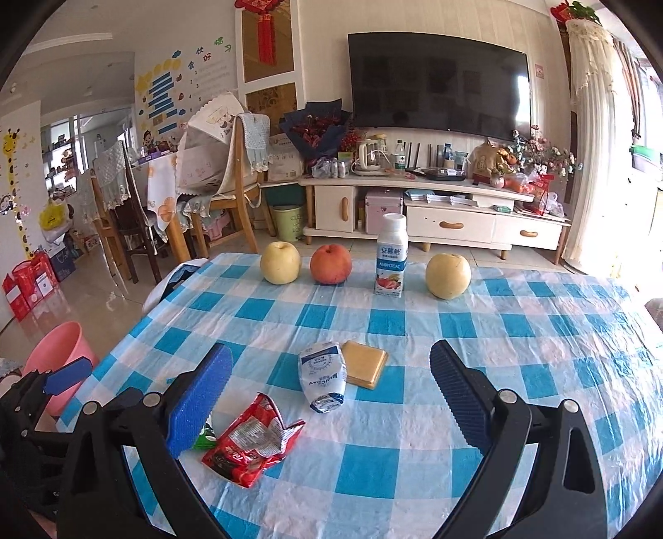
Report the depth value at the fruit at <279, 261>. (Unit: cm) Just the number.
45.5
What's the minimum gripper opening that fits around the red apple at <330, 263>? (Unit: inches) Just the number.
3.0
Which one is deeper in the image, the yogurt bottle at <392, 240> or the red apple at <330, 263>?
red apple
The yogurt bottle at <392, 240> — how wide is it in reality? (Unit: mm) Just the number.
48
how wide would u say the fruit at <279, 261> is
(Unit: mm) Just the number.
77
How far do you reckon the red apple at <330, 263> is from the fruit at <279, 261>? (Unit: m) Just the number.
0.092
